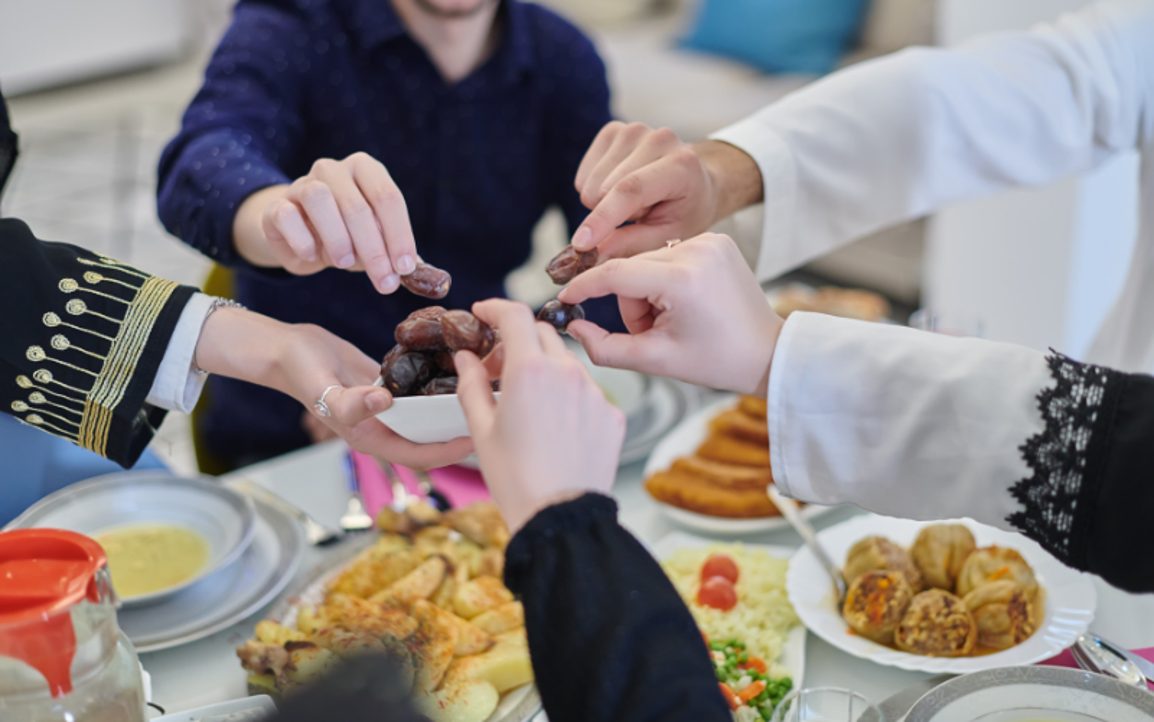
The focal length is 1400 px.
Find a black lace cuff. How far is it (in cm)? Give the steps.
Location: (1068, 459)
Edge pixels: (1050, 552), (1085, 364)
Apparent size = √((1085 − 1050)² + (552 − 364)²) = 191 px
Actual size ≈ 11.8 cm
Depth = focal length × actual size / apparent size = 1400 × 11.8 / 191 = 86.5 cm
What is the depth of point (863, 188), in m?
1.250
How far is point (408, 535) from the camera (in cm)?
113.4
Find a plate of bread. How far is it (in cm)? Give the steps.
Location: (719, 471)
Edge pixels: (688, 416), (755, 533)
Apparent size = √((755 − 688)² + (533 − 416)²) = 135 px
Actual size ≈ 11.9 cm
Depth = focal length × actual size / apparent size = 1400 × 11.9 / 135 = 123.4 cm
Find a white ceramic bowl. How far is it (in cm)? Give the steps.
Location: (152, 509)
Edge pixels: (25, 511), (256, 526)
Apparent size = √((256 − 25)² + (526 − 511)²) = 231 px
Actual size ≈ 19.4 cm
Depth = focal length × actual size / apparent size = 1400 × 19.4 / 231 = 117.6 cm
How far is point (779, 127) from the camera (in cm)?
119.9
